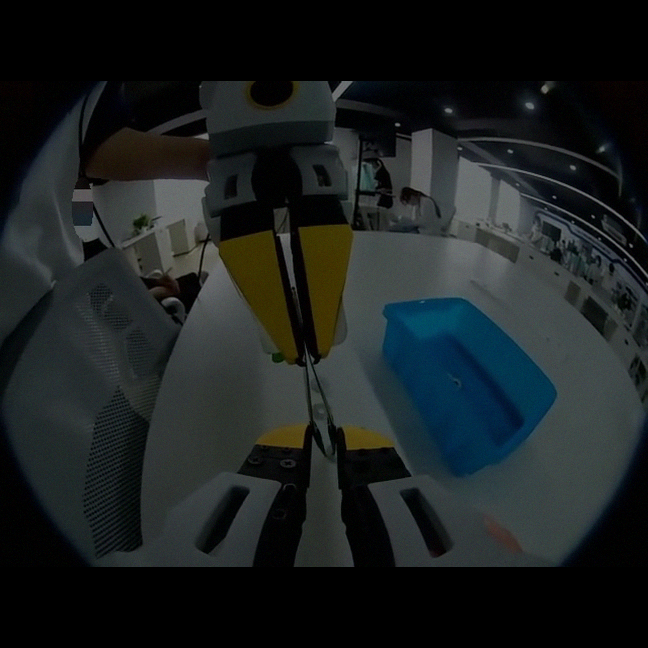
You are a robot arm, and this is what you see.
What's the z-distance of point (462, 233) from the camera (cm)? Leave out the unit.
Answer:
241.3
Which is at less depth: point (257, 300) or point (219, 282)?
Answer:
point (257, 300)
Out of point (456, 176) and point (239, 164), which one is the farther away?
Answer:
point (456, 176)
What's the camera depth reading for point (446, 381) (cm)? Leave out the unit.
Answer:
12.7
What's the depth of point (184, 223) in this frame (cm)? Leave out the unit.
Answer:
278.3
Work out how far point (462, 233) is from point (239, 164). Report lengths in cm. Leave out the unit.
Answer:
334.2
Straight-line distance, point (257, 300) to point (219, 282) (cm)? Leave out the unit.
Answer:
35.9
